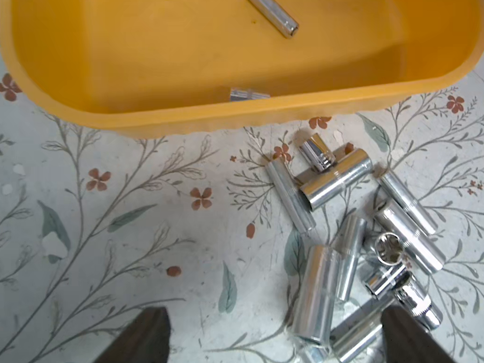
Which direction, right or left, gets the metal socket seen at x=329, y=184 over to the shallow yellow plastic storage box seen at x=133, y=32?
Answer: left
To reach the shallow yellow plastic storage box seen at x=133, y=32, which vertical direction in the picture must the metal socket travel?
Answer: up
